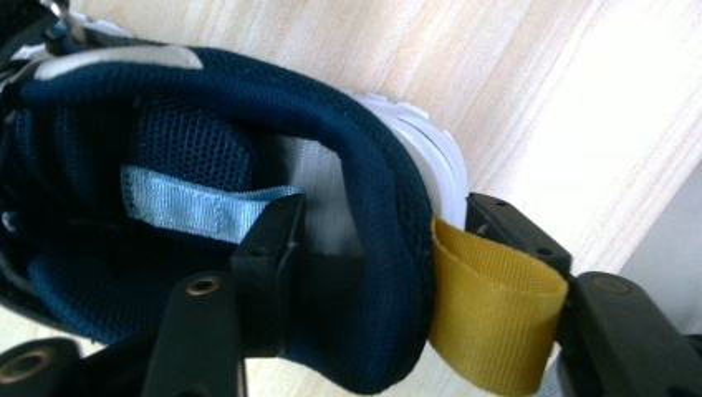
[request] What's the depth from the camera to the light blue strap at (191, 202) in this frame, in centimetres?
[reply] Roughly 9.7 centimetres.
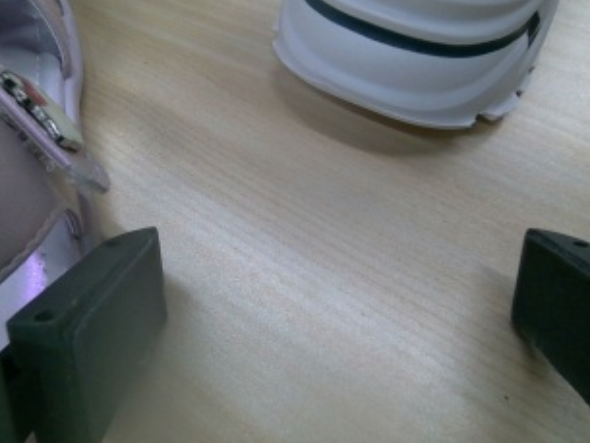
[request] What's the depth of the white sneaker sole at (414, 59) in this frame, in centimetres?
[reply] Roughly 10.2 centimetres.
